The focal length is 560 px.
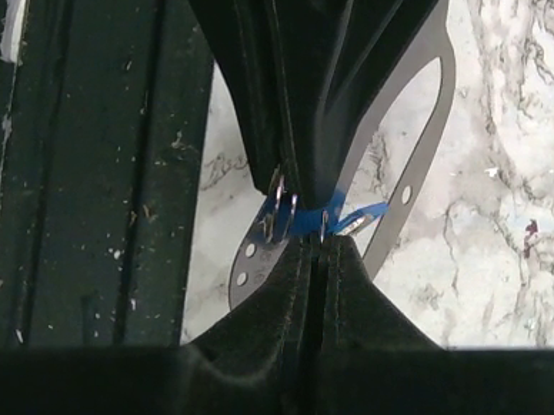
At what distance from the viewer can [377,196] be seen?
0.323 m

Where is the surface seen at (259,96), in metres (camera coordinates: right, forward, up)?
(-0.004, 0.137, 0.027)

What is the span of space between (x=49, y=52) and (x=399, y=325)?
26.3 cm

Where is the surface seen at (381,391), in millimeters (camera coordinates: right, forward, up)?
(6, 33, -11)

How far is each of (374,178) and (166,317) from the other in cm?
13.8

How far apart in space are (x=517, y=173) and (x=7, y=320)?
29.6cm

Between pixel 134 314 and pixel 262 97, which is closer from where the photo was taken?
pixel 262 97

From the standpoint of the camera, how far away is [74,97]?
0.967 ft

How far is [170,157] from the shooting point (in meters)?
0.310

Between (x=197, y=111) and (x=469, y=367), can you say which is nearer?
(x=469, y=367)

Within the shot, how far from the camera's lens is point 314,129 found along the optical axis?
0.451ft

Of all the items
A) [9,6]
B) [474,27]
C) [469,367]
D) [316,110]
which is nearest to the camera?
[469,367]

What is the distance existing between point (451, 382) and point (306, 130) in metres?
0.109

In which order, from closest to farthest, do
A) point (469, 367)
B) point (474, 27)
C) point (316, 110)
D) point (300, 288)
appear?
point (469, 367), point (300, 288), point (316, 110), point (474, 27)

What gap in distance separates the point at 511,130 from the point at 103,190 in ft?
0.797

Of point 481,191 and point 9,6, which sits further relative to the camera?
point 481,191

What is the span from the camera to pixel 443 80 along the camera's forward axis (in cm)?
32.7

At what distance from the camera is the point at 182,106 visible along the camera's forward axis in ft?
1.014

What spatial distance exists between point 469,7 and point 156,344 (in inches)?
10.55

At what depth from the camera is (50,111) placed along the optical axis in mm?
293

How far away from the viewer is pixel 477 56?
0.331 metres

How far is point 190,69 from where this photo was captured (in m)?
0.308

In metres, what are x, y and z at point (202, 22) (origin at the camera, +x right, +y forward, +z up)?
(-0.017, 0.126, 0.042)
